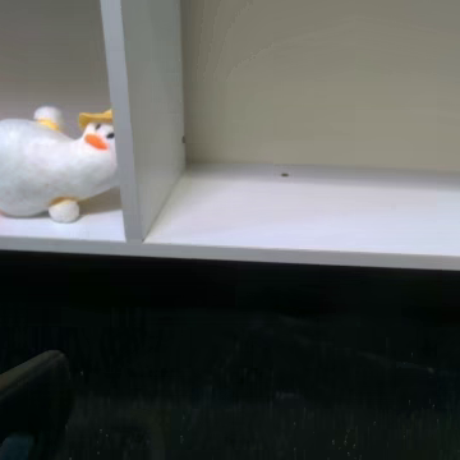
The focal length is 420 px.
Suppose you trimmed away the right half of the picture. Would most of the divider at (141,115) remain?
yes
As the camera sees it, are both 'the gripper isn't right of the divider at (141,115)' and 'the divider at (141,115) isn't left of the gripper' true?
no
